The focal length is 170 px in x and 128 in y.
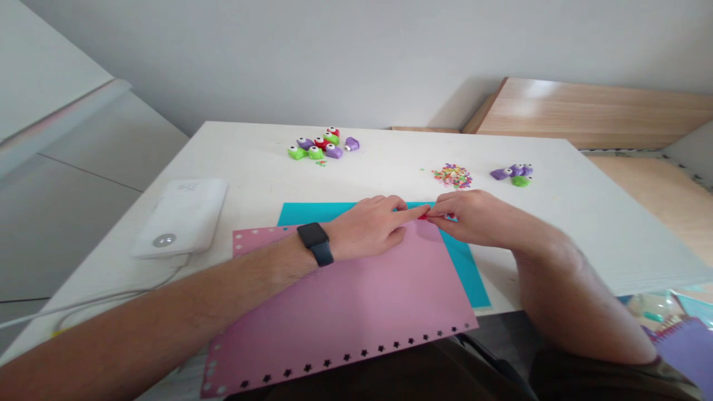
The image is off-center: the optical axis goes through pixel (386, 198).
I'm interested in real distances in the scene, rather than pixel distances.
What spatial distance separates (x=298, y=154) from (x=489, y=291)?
44.5 centimetres

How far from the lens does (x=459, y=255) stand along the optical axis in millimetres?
272

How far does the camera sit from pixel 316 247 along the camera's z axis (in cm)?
17.7

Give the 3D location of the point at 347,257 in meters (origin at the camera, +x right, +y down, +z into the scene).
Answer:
(-0.046, 0.092, 0.203)

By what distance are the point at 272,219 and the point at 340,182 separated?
0.14 metres

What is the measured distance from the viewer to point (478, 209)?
19.1 cm

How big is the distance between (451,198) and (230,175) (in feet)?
1.23

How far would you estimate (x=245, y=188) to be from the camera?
0.970 feet

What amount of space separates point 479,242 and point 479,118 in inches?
35.48

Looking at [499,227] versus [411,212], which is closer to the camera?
[499,227]

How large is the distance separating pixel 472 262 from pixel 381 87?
1025 mm

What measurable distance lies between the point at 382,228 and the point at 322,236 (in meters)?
0.07

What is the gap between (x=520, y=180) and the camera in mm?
379

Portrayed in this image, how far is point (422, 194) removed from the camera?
0.34 m

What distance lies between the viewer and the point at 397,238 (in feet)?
0.82

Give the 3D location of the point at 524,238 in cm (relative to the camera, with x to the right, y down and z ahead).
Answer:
(13.9, 5.5, 17.4)

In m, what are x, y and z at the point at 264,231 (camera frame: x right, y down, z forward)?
(-0.176, 0.063, 0.250)

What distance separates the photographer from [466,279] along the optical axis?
253 millimetres

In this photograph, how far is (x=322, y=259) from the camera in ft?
0.60
